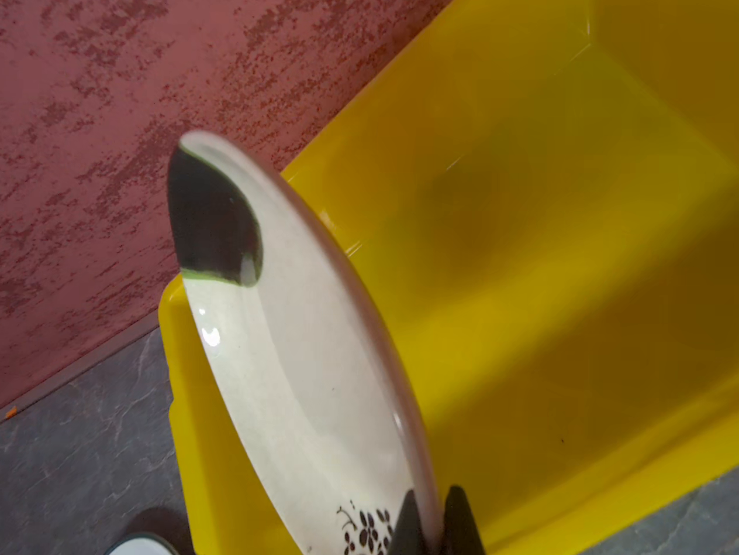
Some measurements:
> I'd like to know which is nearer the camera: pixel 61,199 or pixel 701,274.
Pixel 701,274
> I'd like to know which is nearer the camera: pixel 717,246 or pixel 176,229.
Pixel 176,229
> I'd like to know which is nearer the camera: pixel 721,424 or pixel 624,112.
Pixel 721,424
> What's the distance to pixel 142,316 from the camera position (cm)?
53.4 cm
